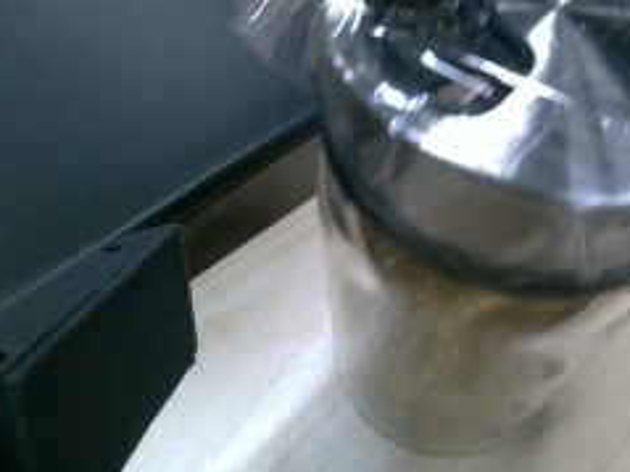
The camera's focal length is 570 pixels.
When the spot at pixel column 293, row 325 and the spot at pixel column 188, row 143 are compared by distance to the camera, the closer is the spot at pixel column 293, row 325.
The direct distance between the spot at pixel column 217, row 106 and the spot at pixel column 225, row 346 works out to 3.4 inches.
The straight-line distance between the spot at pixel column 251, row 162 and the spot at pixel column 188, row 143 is 0.9 inches.
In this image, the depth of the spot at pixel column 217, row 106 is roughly 7.9 inches.
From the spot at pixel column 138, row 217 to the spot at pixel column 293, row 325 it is 2.3 inches.
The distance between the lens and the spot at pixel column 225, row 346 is 6.1 inches.
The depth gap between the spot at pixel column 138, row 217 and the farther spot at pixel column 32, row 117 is 1.1 inches.
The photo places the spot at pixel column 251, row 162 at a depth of 7.2 inches.
